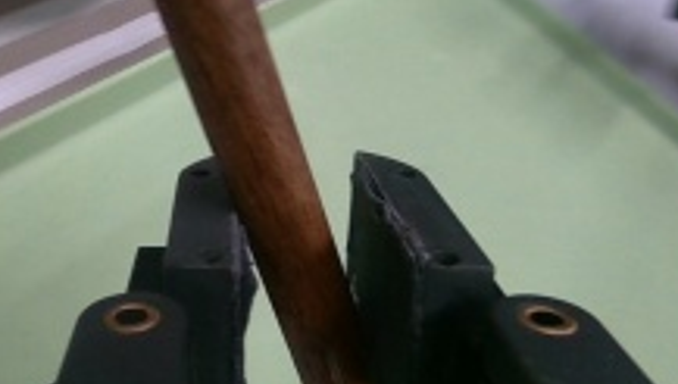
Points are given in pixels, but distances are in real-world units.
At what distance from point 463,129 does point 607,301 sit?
9.0cm

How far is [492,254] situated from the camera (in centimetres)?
27.0

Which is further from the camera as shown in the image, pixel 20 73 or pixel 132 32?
pixel 132 32

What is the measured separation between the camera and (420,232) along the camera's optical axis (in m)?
0.08

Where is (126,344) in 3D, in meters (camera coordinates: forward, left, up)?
(0.062, 0.020, -0.014)

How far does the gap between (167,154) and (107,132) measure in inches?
0.81

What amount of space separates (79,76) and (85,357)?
0.18m

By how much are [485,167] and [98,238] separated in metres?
0.17

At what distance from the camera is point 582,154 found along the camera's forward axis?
34.3 centimetres

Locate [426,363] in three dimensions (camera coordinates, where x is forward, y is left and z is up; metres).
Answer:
(0.080, -0.009, -0.019)

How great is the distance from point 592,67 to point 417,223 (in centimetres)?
34.0

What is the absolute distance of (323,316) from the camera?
90 millimetres

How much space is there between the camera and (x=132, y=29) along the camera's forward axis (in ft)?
0.81

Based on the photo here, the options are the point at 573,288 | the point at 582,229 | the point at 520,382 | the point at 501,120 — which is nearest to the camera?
the point at 520,382

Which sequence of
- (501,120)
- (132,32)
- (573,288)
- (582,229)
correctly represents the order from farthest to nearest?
(501,120)
(582,229)
(573,288)
(132,32)

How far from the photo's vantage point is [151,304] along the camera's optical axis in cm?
6.9

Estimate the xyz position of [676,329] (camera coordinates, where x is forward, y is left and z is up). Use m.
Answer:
(0.298, -0.134, -0.055)

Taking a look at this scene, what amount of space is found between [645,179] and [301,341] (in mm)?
306

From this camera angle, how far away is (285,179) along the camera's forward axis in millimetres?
84

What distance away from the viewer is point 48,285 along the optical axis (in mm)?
174

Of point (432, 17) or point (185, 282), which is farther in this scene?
point (432, 17)

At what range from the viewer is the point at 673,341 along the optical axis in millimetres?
292

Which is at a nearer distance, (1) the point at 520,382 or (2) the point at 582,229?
(1) the point at 520,382
